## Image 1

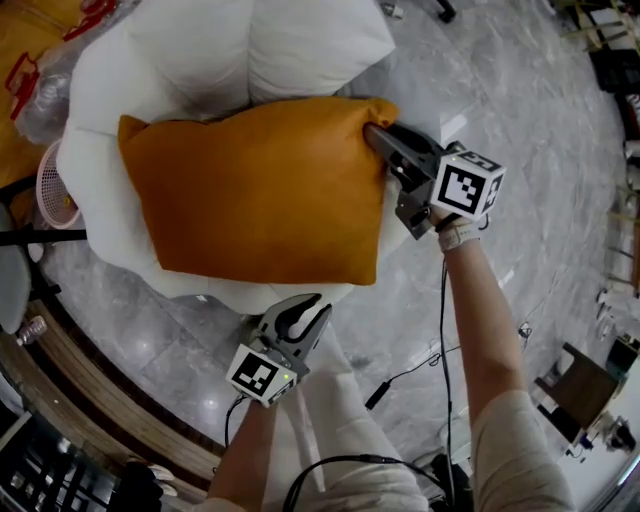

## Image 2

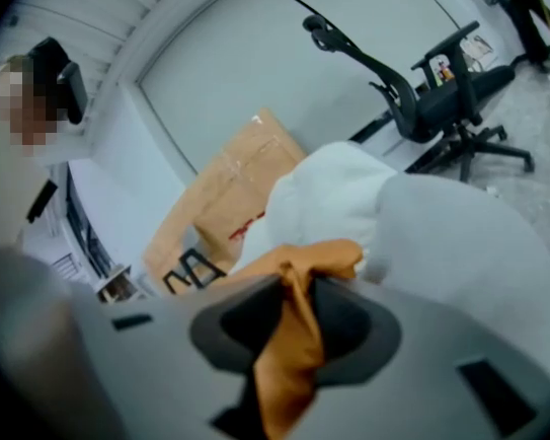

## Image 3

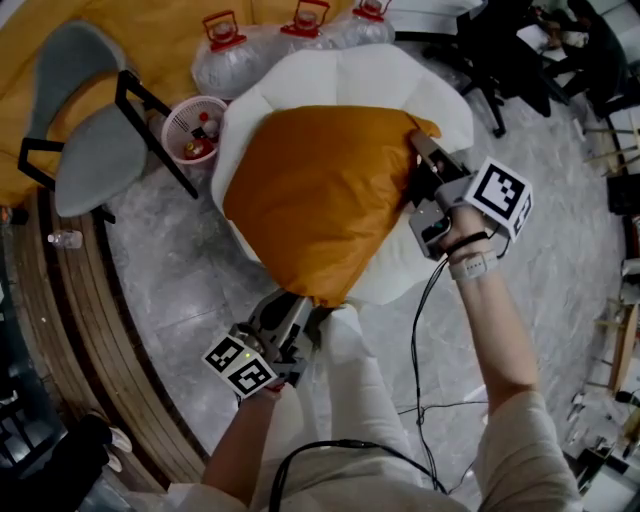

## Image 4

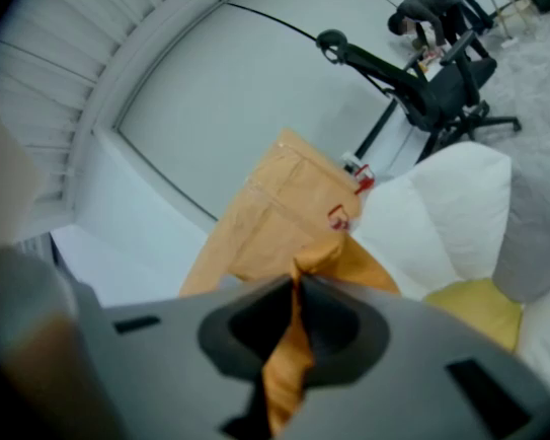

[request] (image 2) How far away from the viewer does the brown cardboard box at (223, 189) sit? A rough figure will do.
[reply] 40 inches.
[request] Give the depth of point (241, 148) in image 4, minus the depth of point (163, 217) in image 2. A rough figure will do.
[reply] -10 inches.
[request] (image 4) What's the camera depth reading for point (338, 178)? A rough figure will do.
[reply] 32 inches.
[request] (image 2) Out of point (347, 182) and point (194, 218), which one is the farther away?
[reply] Point (194, 218).
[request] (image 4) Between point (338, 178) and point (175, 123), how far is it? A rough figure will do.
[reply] 53 inches.
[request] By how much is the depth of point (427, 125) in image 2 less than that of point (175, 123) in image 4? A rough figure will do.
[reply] 27 inches.
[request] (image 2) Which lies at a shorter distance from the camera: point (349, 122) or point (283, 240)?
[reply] Point (283, 240).
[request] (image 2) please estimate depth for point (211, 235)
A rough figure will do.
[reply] 46 inches.
